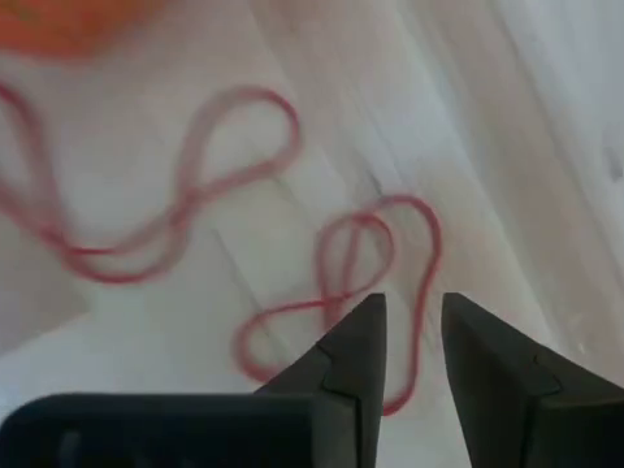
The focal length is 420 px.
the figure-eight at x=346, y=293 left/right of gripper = left
